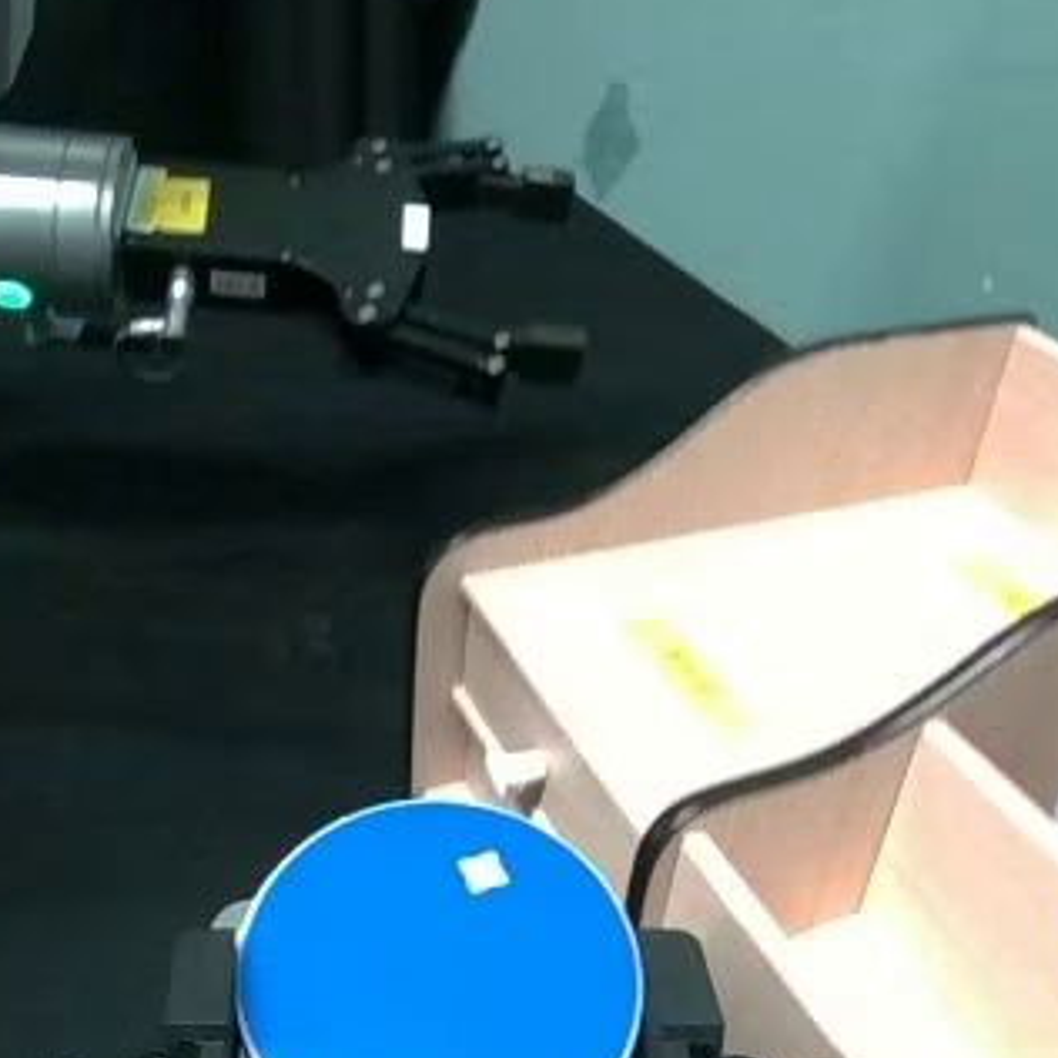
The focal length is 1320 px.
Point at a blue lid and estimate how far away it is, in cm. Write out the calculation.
Position in the image: (440, 986)
Edge pixels: (239, 982), (641, 982)
Apparent size = 641 - 239 = 402 px
Actual size ≈ 4.4 cm
Depth = focal length · actual size / apparent size = 1320 · 4.4 / 402 = 14.4 cm
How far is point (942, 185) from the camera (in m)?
0.587
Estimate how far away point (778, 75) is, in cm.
68.0
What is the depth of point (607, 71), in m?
0.839
